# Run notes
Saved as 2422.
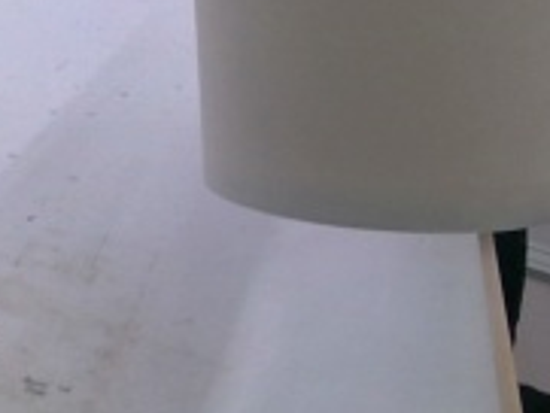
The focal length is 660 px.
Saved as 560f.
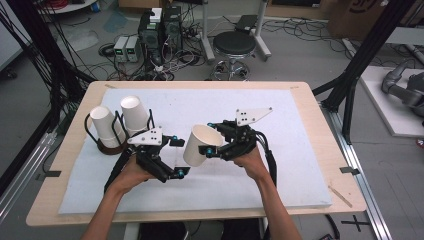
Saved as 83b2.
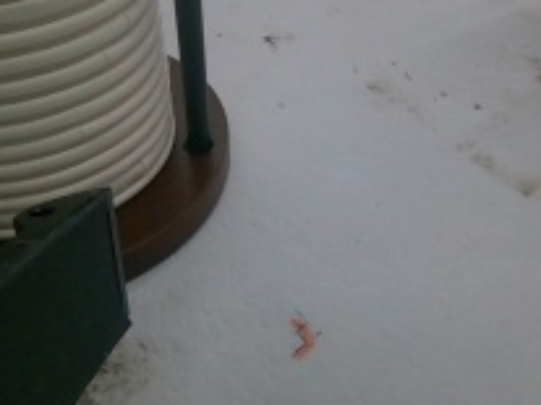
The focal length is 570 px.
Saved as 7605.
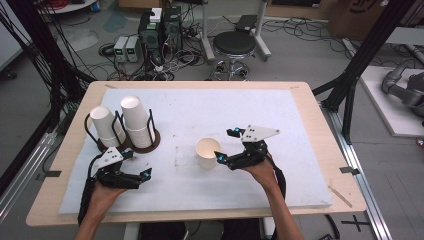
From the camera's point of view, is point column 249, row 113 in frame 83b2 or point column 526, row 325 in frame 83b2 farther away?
point column 249, row 113 in frame 83b2
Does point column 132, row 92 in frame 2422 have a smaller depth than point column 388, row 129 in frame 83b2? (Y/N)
N
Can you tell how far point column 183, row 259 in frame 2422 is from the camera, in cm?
~27.5 cm
